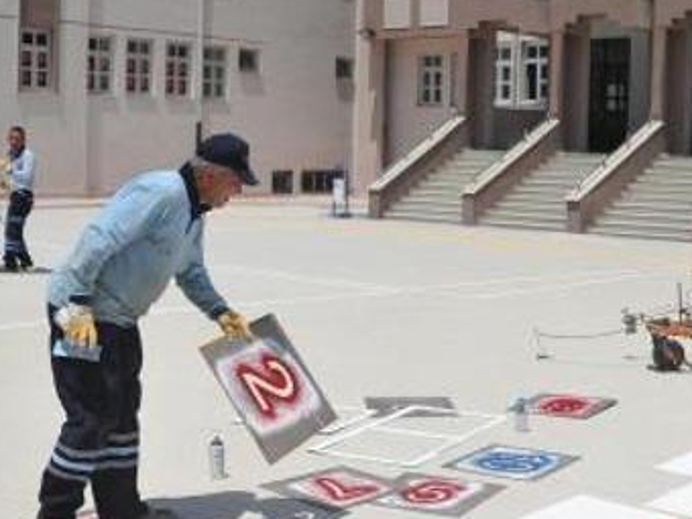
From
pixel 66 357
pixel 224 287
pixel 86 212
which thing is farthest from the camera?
pixel 86 212

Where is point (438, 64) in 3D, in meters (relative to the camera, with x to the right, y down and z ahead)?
(2.92, -6.16, 43.98)

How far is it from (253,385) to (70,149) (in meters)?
36.8

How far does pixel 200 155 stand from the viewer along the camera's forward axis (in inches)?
257

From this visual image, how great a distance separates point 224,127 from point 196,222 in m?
41.1

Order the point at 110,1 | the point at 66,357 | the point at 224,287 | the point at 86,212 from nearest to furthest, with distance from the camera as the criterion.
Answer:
the point at 66,357 < the point at 224,287 < the point at 86,212 < the point at 110,1

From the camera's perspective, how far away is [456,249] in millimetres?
25779

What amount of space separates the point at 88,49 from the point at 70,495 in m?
38.2

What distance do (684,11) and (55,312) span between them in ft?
93.0

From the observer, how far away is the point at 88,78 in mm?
43616

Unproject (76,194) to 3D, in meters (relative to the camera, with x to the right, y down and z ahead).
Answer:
(-8.09, -1.95, 43.16)

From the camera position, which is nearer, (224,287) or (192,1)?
(224,287)

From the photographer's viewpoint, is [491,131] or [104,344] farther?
[491,131]

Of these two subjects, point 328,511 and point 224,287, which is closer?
point 328,511

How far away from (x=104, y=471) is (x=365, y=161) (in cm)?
3863

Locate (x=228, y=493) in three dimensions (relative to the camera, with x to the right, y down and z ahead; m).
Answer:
(-0.63, 1.27, 7.66)

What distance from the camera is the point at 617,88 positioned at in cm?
3891

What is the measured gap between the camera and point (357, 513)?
23.5ft

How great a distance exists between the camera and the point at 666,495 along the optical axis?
24.6 feet

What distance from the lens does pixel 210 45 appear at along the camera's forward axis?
46.6m

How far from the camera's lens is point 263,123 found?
158 ft

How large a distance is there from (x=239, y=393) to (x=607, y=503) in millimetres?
2035

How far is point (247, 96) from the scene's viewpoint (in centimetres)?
4762
